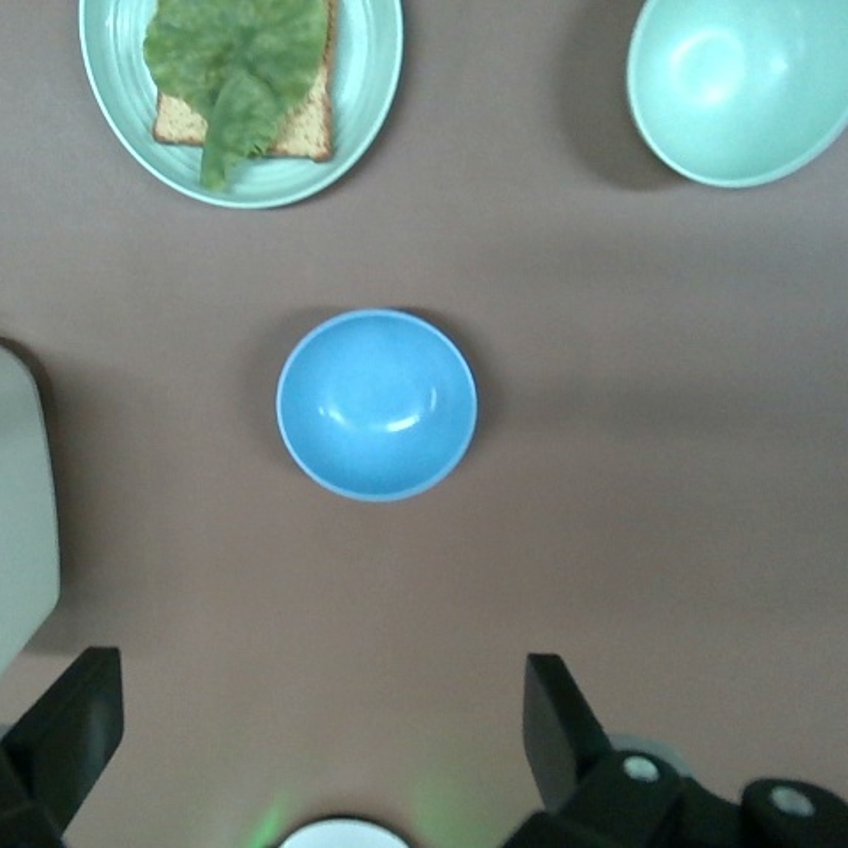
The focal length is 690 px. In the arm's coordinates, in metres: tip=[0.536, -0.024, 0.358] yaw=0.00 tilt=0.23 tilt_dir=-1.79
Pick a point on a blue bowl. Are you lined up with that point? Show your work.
Blue bowl: pixel (375, 393)
Going straight down, the gripper lands at: (376, 369)
Error right in the image: about -0.002 m
Error up in the image: about -0.018 m
Image right, in the arm's axes = (cos(yaw), sin(yaw)) = (cos(0.00), sin(0.00)) = (1.000, 0.000)
Image up, in the arm's axes = (-sin(yaw), cos(yaw)) = (0.000, 1.000)
Move = error right * image right + error up * image up = -0.002 * (1.000, 0.000) + (-0.018) * (0.000, 1.000) = (-0.002, -0.018) m
New position = tip + move = (0.536, -0.024) + (-0.002, -0.018) = (0.534, -0.042) m
Length of the move = sqrt((-0.002)^2 + (-0.018)^2) = 0.018 m
Lined up (within 0.02 m)? 0.018 < 0.02, so yes
